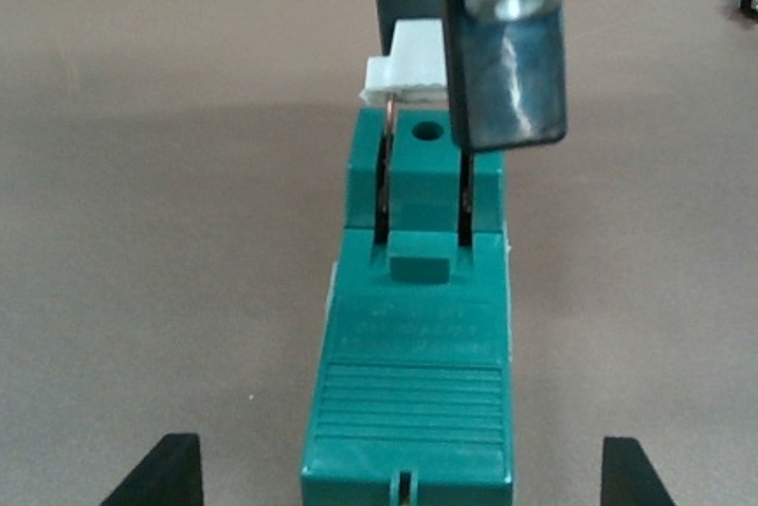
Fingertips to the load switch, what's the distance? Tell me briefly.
3.5 centimetres.
